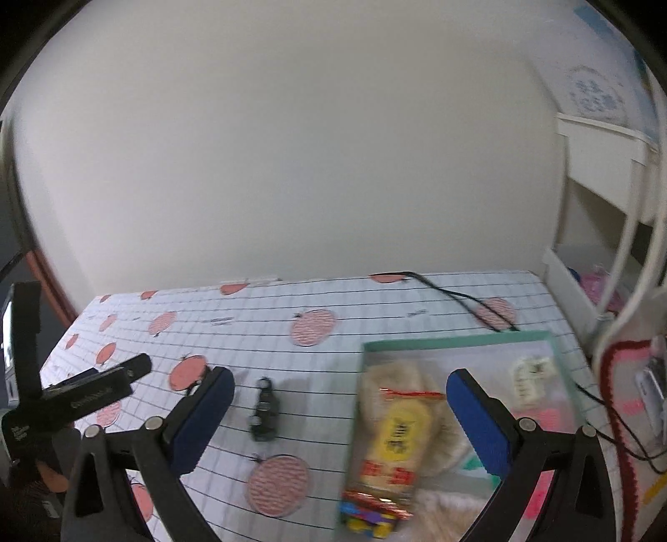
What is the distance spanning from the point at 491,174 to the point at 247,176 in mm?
439

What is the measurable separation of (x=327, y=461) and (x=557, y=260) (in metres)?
0.501

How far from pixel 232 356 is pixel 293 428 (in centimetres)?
14.7

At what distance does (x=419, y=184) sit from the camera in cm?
39.2

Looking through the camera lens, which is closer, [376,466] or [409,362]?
[376,466]

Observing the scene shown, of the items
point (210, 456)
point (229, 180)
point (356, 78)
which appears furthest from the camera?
point (229, 180)

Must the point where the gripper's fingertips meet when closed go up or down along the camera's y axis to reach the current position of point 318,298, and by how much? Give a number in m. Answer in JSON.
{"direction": "up", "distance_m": 0.030}

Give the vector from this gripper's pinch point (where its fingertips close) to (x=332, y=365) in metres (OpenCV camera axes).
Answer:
(-0.009, 0.048, 0.168)

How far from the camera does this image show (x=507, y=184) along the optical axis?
0.351 m

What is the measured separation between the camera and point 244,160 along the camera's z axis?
15.75 inches

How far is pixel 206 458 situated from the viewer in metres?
0.211

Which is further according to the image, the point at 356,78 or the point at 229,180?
the point at 229,180

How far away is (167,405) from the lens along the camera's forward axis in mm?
270

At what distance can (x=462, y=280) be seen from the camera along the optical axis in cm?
37.2

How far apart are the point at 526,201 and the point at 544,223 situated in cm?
6.7

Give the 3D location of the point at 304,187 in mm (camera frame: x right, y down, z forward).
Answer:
(-61, -188, 426)

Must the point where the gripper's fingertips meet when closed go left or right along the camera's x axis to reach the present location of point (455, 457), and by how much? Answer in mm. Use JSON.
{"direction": "right", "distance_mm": 97}

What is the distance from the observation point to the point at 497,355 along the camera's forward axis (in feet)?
0.800

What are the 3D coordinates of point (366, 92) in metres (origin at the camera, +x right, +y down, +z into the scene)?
(0.044, -0.314, 0.307)

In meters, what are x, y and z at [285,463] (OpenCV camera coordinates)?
(-0.051, 0.165, 0.206)

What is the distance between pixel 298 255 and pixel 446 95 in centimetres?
41.3

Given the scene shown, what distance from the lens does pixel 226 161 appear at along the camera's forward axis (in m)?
0.402

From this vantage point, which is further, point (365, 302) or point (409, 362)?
point (365, 302)

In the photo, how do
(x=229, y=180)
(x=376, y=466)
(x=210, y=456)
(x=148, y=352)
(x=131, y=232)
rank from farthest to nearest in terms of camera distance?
1. (x=131, y=232)
2. (x=229, y=180)
3. (x=148, y=352)
4. (x=210, y=456)
5. (x=376, y=466)

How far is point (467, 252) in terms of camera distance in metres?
0.451

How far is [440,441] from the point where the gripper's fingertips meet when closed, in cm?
13.8

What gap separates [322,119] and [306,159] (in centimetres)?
7.7
